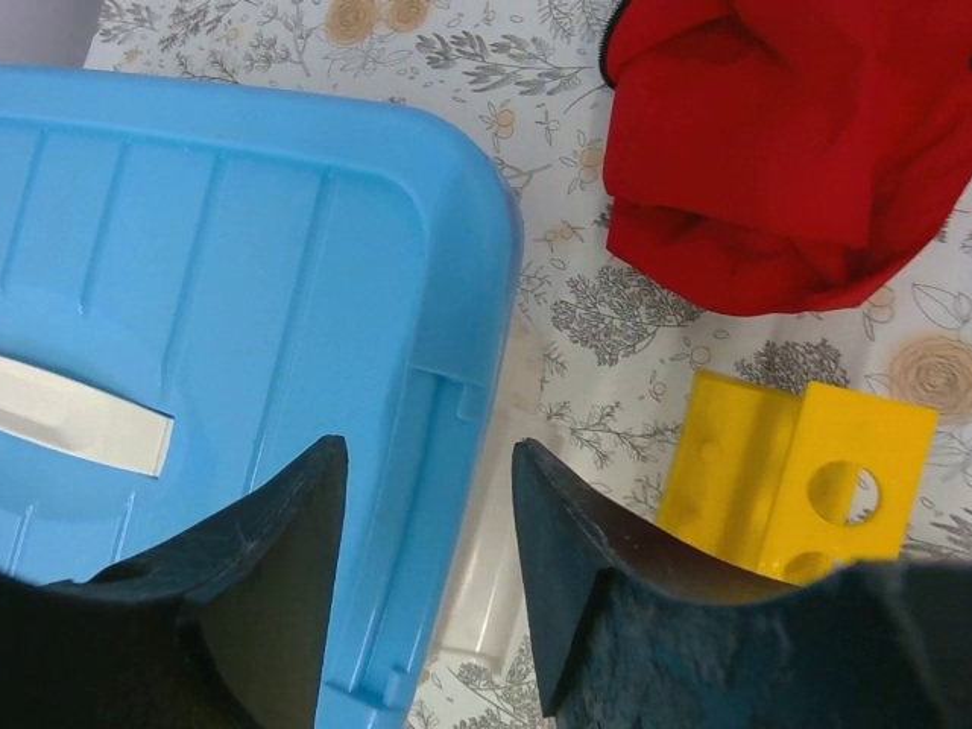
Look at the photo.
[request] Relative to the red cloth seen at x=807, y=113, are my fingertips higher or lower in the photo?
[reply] In the photo, the fingertips appear lower than the red cloth seen at x=807, y=113.
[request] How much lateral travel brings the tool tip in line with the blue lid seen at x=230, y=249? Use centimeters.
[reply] Maybe 6.3 centimeters to the left.
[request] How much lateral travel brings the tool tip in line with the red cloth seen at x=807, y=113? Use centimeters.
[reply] Maybe 15.5 centimeters to the right.
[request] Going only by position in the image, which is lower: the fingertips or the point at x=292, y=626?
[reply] The point at x=292, y=626 is lower in the image.
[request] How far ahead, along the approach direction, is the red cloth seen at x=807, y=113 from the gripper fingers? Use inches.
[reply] Still 6.8 inches.
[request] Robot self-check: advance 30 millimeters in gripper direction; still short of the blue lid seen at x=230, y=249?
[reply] yes
